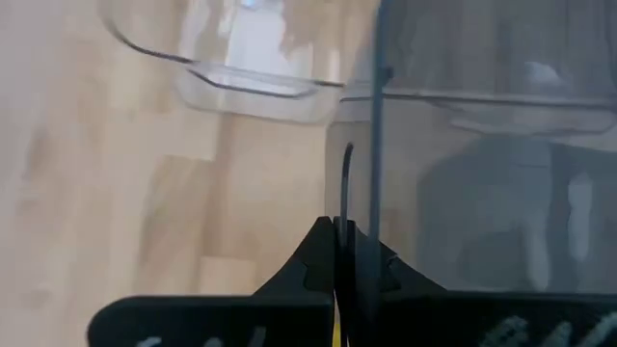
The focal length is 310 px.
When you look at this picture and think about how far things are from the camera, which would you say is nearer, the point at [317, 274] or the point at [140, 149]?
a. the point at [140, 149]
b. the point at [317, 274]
b

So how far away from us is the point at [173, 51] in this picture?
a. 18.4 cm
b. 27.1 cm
b

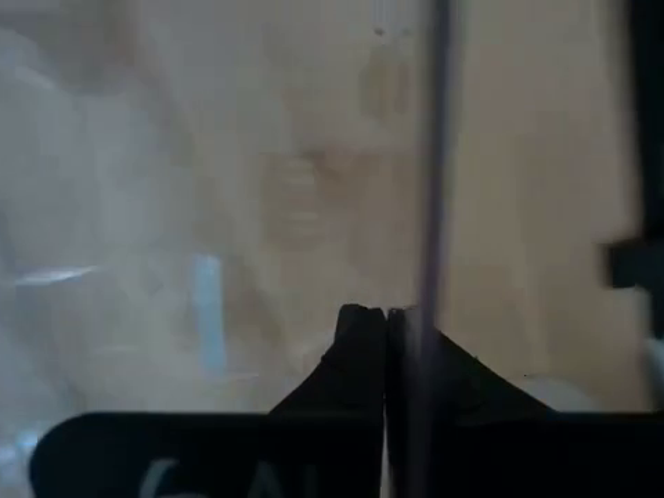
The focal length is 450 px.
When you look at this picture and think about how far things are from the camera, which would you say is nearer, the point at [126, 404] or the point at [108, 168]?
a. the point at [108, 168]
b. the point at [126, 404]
a

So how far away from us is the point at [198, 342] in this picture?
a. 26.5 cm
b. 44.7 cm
a

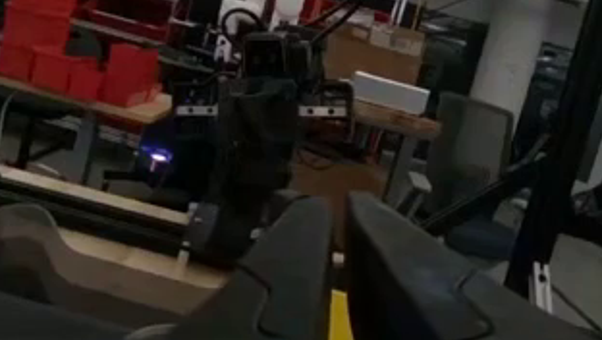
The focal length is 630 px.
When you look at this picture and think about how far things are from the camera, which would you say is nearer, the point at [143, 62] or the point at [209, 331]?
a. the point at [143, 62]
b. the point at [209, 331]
b

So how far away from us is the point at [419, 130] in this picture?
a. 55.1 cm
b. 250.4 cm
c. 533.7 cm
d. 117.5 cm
b

